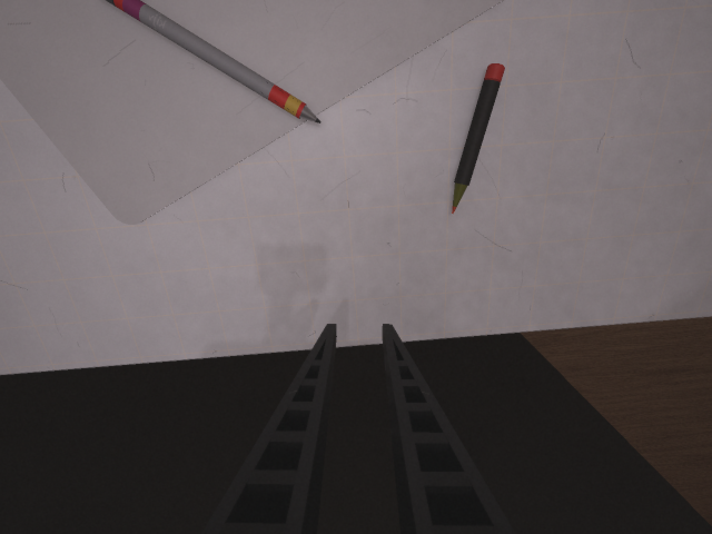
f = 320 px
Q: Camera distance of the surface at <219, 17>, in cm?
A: Around 18.1 cm.
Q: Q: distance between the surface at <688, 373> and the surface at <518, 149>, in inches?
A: Around 69.7 in.
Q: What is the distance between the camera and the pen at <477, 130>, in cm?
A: Around 19.9 cm.
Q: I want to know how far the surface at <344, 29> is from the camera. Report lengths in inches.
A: Around 7.3 in.
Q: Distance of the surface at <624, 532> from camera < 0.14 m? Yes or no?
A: No.
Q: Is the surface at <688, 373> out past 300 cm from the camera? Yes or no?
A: No.
